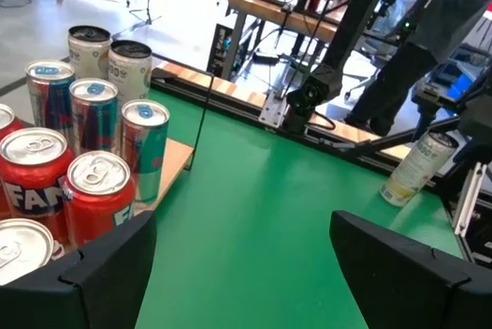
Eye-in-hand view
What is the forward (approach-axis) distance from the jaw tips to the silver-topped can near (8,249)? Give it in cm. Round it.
About 7 cm.
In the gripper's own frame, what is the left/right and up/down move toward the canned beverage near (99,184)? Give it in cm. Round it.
11 cm to the left, 5 cm down.
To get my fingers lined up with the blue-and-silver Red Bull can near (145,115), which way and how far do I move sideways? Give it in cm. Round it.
9 cm to the left.
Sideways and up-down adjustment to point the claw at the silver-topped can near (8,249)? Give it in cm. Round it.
15 cm to the left, 6 cm down.
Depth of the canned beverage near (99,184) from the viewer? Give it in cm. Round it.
About 26 cm.
